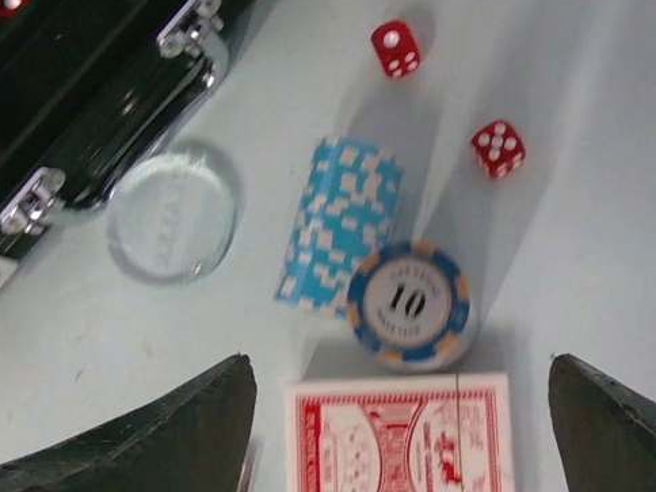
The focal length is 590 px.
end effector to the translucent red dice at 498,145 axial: 0.118 m
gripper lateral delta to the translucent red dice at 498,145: Right 0.040 m
